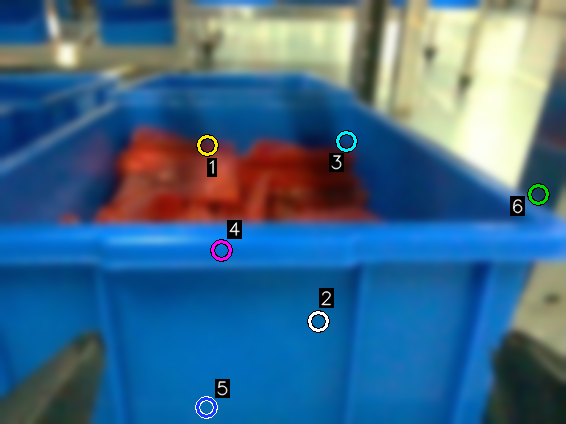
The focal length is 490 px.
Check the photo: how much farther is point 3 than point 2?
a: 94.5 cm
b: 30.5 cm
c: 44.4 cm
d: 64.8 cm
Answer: c: 44.4 cm
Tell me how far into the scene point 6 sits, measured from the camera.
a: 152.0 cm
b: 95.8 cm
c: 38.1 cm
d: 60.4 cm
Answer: c: 38.1 cm
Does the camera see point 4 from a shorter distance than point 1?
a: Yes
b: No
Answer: a: Yes
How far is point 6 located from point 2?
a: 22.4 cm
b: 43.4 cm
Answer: a: 22.4 cm
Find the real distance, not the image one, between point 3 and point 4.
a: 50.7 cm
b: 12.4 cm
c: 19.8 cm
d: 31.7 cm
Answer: a: 50.7 cm
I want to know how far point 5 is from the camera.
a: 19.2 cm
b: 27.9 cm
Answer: b: 27.9 cm
